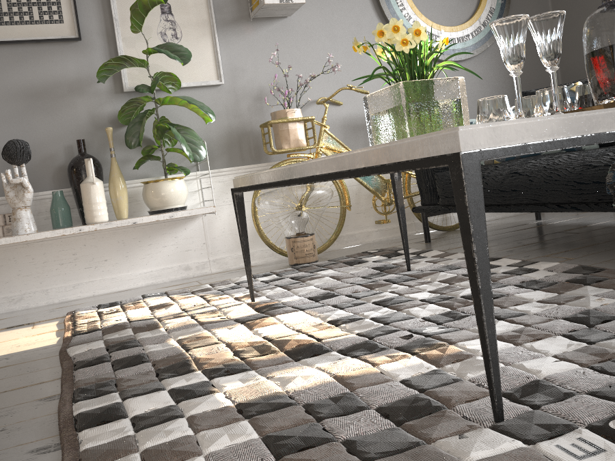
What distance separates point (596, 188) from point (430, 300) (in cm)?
83

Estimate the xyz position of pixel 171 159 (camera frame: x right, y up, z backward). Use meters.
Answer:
(-0.79, 0.41, -3.46)

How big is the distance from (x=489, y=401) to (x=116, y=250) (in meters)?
2.67

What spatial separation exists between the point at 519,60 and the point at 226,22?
2.64 m

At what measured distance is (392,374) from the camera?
1315 millimetres

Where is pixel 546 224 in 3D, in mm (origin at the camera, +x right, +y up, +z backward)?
(1403, 37, -3570)

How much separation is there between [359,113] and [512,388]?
2.94m

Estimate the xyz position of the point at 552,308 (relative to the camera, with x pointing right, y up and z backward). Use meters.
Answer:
(0.67, -0.21, -1.68)

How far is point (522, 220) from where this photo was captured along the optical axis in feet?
13.0

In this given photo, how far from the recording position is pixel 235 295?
2.55 meters

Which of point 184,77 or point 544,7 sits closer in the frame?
point 184,77

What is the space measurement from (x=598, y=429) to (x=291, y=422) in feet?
1.65

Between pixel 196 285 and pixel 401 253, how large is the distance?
42.0 inches

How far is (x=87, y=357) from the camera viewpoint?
1834mm

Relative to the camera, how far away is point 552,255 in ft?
8.41

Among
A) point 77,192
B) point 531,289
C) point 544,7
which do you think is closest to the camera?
point 531,289

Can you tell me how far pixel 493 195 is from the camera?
2798mm

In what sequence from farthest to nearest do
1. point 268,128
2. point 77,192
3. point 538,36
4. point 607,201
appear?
point 268,128 > point 77,192 > point 607,201 > point 538,36

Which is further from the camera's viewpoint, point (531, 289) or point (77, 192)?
point (77, 192)

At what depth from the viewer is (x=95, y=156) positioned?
3.31 meters

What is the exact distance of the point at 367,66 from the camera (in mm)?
3914

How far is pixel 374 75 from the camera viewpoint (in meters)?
1.73

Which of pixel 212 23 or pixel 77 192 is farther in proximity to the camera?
pixel 212 23
